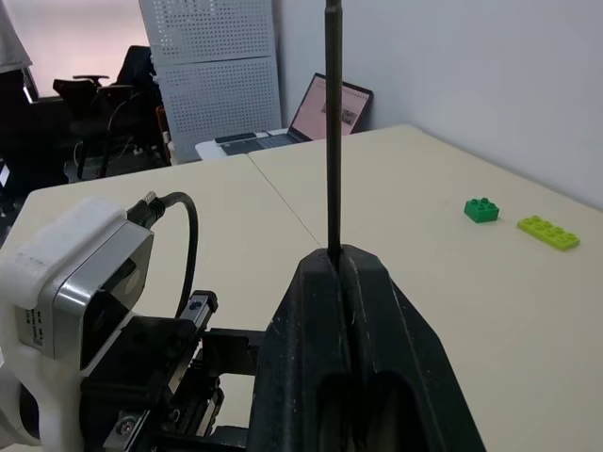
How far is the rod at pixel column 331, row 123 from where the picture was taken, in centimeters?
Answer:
I'd estimate 8.1cm.
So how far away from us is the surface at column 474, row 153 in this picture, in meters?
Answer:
0.710m.
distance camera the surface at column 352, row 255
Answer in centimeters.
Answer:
8.4cm.
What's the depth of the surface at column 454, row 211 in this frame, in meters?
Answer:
Roughly 0.532m from the viewpoint.
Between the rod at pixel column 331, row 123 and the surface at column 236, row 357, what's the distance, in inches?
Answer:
roughly 4.9in
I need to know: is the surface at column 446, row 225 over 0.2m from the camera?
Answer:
yep
